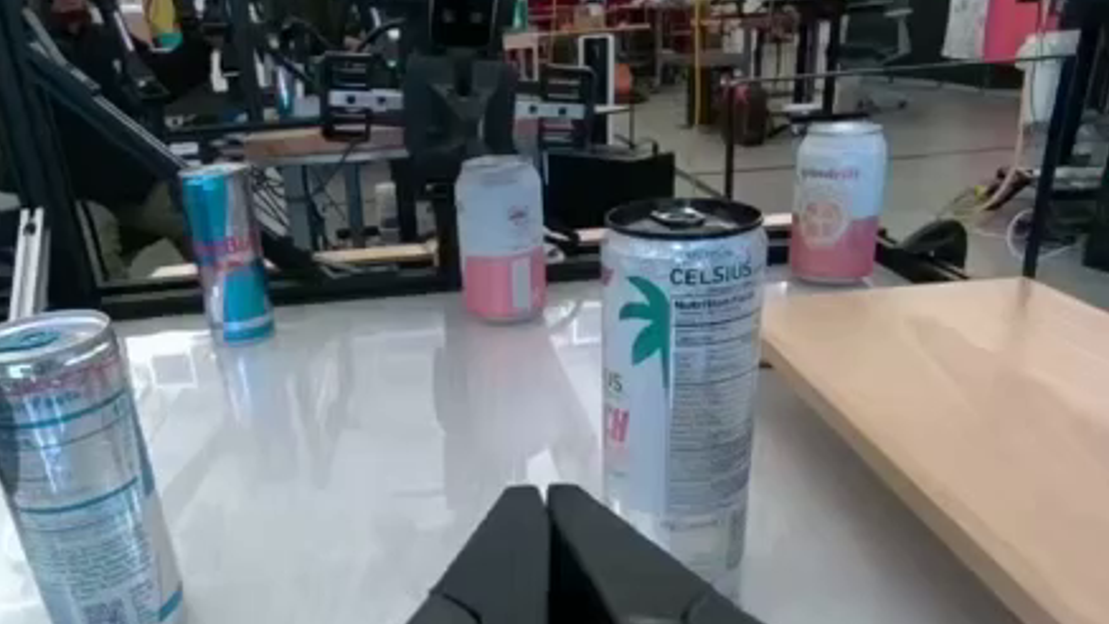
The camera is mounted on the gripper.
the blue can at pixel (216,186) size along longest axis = 13.5 cm
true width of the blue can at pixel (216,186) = 4.8 cm
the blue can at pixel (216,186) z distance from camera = 61.2 cm
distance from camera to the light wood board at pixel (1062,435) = 34.7 cm
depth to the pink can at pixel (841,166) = 62.7 cm
